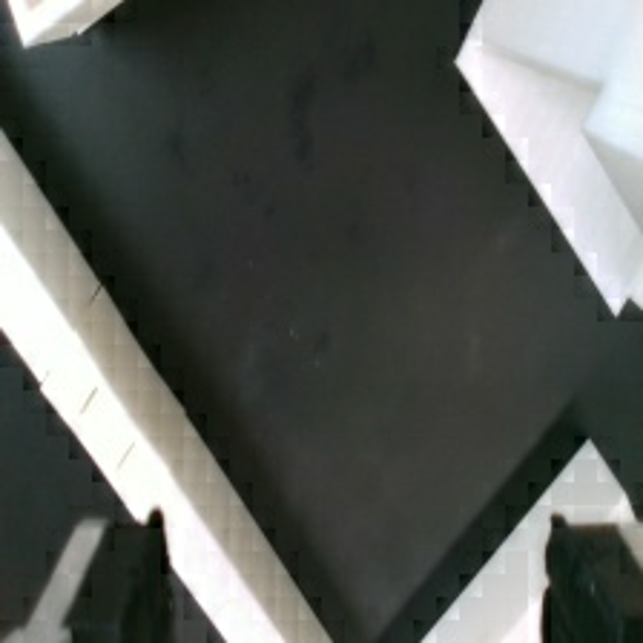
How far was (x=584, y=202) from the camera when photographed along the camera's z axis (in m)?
0.215

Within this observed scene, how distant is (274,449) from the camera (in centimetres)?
23.5

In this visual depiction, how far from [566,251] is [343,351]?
11.3 centimetres

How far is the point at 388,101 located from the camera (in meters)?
0.202

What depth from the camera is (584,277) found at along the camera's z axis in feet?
0.746

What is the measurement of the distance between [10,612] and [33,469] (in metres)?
0.056

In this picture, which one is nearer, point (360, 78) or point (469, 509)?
point (360, 78)

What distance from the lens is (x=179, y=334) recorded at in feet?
0.716

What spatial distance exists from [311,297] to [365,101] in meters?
0.057

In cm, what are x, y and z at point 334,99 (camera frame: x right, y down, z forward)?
(0.4, -5.4, 20.0)

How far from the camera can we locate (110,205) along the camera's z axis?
0.203 metres

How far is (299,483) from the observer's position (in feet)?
0.789

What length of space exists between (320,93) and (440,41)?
0.177 ft

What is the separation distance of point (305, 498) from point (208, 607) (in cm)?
5.7

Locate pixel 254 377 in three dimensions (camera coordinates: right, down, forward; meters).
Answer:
(-0.036, 0.017, 0.226)

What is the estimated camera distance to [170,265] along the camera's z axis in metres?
0.211

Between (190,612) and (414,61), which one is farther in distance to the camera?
(190,612)

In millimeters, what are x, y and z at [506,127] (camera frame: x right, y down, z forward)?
(82, -48, 206)

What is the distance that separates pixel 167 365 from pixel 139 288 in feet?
0.082

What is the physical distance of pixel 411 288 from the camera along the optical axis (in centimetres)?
22.2
